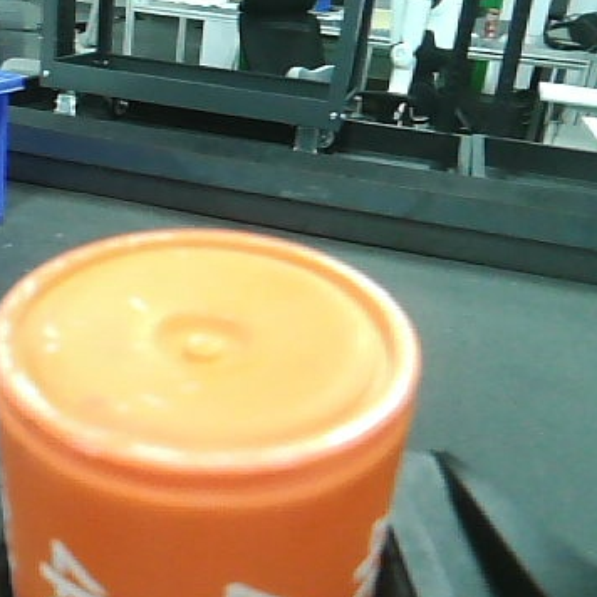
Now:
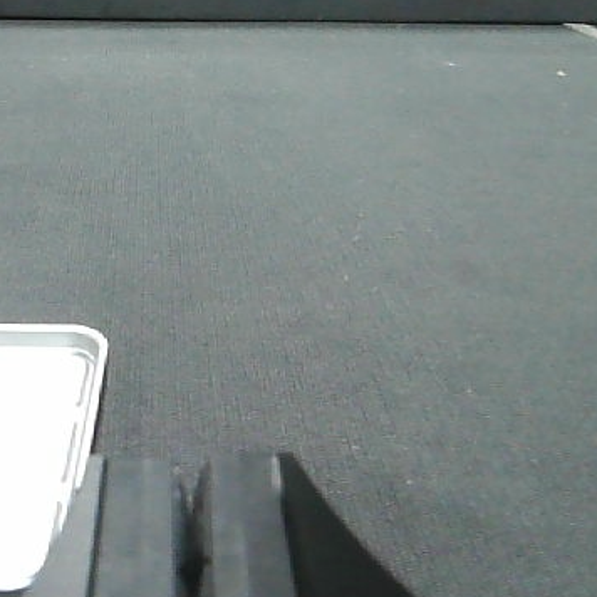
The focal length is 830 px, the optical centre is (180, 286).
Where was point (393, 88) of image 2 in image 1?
out of view
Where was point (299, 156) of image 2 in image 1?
[574, 464]
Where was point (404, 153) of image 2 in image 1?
out of view
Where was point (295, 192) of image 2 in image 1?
[566, 510]
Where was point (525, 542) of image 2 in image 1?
out of view
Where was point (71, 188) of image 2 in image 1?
hidden
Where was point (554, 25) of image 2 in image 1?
out of view
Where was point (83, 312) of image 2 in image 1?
out of view
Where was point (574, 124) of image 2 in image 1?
out of view
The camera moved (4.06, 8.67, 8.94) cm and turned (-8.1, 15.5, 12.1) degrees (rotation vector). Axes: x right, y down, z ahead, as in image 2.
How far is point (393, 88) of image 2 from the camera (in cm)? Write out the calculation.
In image 1: out of view, so can't triangulate
Depth ≈ 73.2 cm
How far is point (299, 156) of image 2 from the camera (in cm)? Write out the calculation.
In image 1: (574, 464)
Lens distortion: small
Corrected for the turn = (574, 464) rotated by (8.1, -15.5, -12.1) degrees = (336, 279)
Disparity in y = 279 − 156 = 123 px
Pixels from centre = 279 − 286 = -7 px
Depth = (focal length × move down − pixels from centre × move ahead) ÷ disparity = (830 × 8.67 − (-7) × 8.94) ÷ 123 = (7196.1 − (-62.58)) ÷ 123 = 7258.68 ÷ 123 = 59.0 cm
